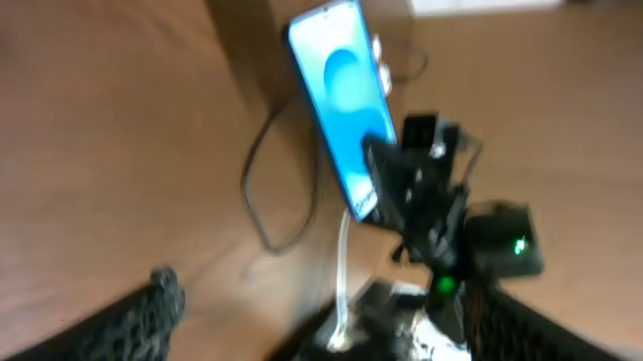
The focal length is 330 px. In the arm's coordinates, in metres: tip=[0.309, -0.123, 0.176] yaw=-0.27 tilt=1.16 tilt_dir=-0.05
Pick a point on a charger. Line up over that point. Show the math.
Charger: at (246, 181)
Going straight down, the gripper lands: left of the picture
Offset right in the picture ≈ 0.207 m
Offset up in the picture ≈ -0.035 m
Picture right, in the arm's axes = (cos(yaw), sin(yaw)) = (cos(-0.27), sin(-0.27)) = (0.964, -0.267)
Picture up, in the arm's axes = (-sin(yaw), cos(yaw)) = (0.267, 0.964)
Move = offset right × picture right + offset up × picture up = 0.207 × (0.964, -0.267) + (-0.035) × (0.267, 0.964) = (0.190, -0.089) m
Target = tip + move = (0.309, -0.123) + (0.190, -0.089) = (0.499, -0.212) m
Length of the move = √(0.190² + (-0.089)²) = 0.210 m
Already lined up (within 0.02 m)? 0.210 ≥ 0.02, so no
